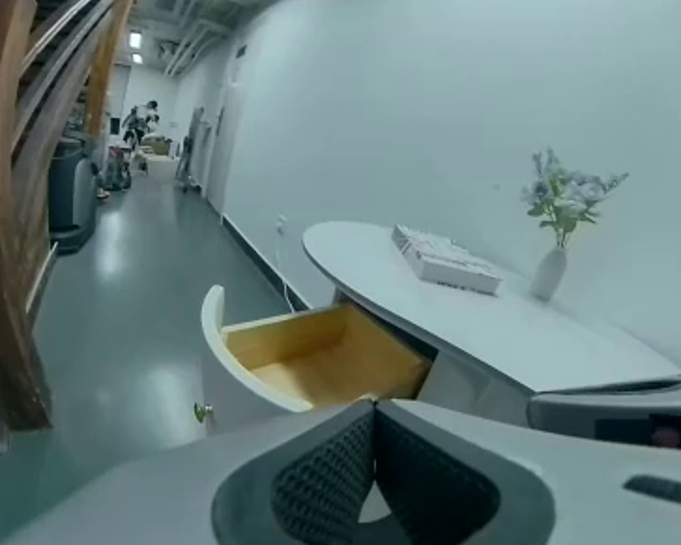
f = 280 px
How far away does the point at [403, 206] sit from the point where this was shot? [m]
1.018m

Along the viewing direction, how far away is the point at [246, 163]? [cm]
221.2cm

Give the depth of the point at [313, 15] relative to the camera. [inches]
58.9in

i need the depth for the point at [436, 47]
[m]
0.854m

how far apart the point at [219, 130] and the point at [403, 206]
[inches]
108.9in

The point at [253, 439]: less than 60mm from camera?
no

